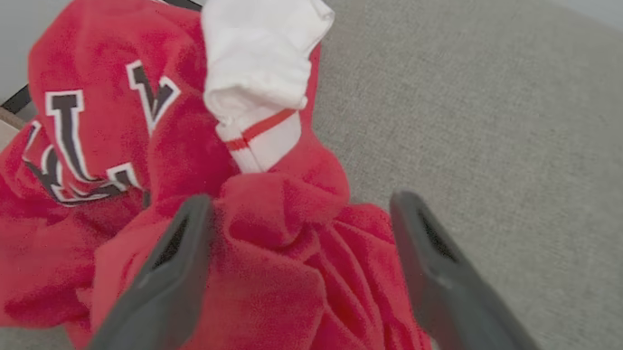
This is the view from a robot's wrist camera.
What's the z-distance of point [613, 187] from the camera?
It's about 0.246 metres away.
Can you tell how far point [494, 192] is from the camera?
0.237 metres, roughly.
is the camera less than 0.09 metres away from point [179, 125]
No
